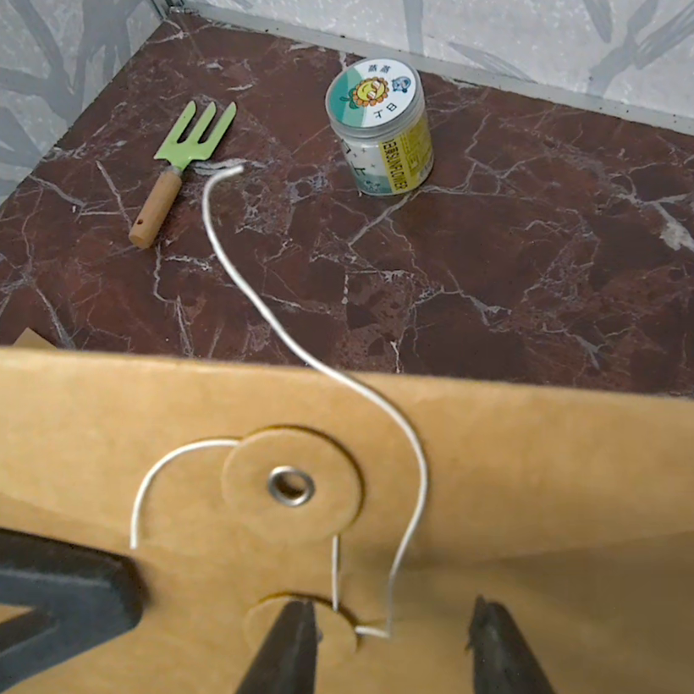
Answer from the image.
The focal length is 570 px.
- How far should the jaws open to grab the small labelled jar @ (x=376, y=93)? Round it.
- approximately 3 inches
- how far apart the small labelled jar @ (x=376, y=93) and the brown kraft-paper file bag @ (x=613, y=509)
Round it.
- approximately 17 inches
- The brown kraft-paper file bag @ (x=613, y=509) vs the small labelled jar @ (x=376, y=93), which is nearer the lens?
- the brown kraft-paper file bag
